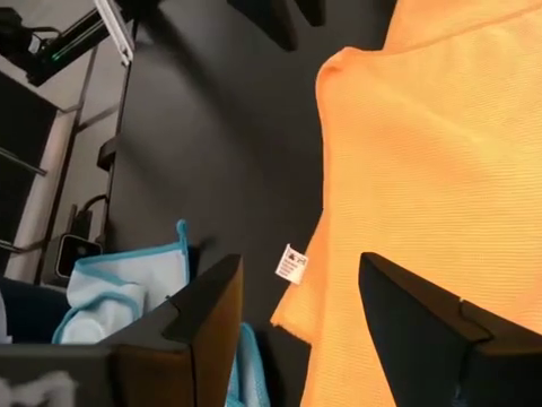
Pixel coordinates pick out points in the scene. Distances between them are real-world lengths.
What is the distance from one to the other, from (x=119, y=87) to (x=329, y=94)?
2428mm

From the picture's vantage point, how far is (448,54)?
264 mm

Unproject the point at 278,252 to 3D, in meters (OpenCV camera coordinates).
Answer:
(0.005, 0.037, 0.276)

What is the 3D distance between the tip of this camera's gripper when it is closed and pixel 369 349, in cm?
13.5

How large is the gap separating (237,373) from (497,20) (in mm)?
299

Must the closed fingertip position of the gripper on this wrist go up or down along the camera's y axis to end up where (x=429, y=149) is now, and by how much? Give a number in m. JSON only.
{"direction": "up", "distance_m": 0.054}

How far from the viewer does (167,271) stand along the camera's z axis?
12.52 inches

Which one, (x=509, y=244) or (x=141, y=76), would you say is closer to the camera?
(x=509, y=244)

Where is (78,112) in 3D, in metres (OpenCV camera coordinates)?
(-1.364, -0.643, 2.548)

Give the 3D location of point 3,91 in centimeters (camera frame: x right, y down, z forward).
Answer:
(-168.3, -70.7, 224.9)

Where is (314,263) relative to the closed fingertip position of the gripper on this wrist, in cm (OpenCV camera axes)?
(2.2, 2.3, 14.5)

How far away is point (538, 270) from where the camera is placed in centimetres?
18.7

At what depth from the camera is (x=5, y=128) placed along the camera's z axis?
2214 millimetres

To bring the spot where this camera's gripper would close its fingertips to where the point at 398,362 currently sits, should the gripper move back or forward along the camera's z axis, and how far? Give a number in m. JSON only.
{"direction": "back", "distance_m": 0.028}

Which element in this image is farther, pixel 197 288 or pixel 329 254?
pixel 329 254

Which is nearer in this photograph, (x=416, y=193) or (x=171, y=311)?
(x=171, y=311)

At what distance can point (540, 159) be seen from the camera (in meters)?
0.21

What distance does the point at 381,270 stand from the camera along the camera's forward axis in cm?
9.0

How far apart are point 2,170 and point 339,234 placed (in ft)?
8.38

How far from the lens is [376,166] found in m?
0.25

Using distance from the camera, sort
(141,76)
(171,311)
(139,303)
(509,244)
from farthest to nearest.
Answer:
(141,76) > (139,303) > (509,244) > (171,311)

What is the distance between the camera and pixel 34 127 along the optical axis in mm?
2380

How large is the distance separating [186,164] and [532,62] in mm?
288

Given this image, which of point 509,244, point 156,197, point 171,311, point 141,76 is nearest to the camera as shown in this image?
point 171,311

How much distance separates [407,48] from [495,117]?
92 millimetres

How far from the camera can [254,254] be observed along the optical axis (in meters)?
0.29

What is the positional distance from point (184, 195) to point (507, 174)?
0.856ft
